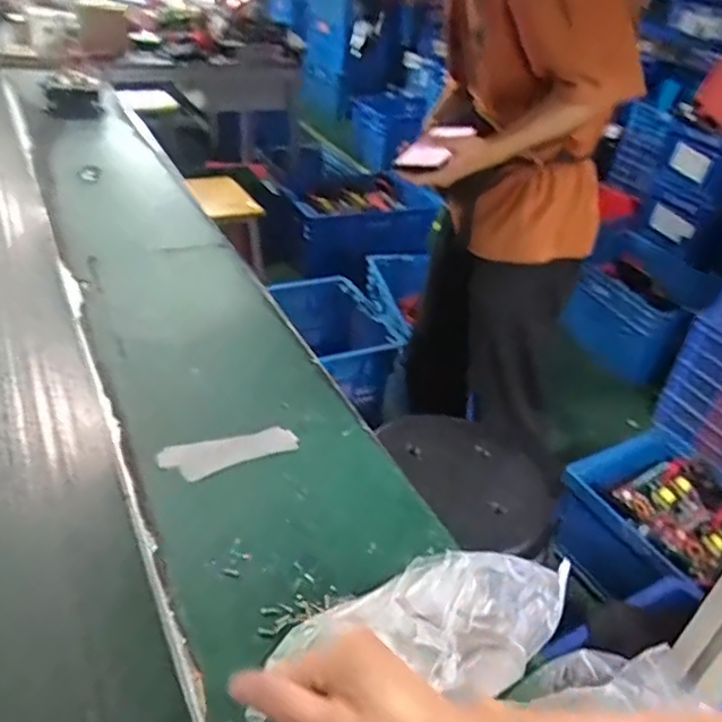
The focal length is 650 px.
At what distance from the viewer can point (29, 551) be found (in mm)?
601

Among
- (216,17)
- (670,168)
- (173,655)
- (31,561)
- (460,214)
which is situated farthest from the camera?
(670,168)

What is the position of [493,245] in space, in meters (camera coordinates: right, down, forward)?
(0.251, -0.219, 1.229)

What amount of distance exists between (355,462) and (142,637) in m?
0.289

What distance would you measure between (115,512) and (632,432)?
1.838m

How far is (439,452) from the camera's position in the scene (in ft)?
3.840

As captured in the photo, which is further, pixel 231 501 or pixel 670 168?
pixel 670 168

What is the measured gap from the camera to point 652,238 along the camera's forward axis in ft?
8.146

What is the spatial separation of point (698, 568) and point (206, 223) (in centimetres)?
120.9

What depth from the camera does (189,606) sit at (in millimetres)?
575

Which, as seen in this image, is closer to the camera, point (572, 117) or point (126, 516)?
point (126, 516)

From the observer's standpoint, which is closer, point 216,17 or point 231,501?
point 231,501

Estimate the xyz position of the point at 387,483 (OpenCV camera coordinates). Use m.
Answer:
(0.030, 0.137, 0.726)

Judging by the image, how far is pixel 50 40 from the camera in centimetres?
190.0

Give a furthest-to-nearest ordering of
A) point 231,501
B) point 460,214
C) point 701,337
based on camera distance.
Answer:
point 701,337
point 460,214
point 231,501

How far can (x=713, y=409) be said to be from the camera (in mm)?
1863

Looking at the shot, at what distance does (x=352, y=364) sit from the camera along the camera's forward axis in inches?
69.24

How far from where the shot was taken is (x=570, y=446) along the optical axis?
2.150m

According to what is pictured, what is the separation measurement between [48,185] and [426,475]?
871 mm

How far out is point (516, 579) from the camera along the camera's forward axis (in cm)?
53.9

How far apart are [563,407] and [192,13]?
5.782 feet

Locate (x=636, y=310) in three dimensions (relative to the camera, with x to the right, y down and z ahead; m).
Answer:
(0.883, -0.161, 2.084)

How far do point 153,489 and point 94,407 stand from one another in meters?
0.162
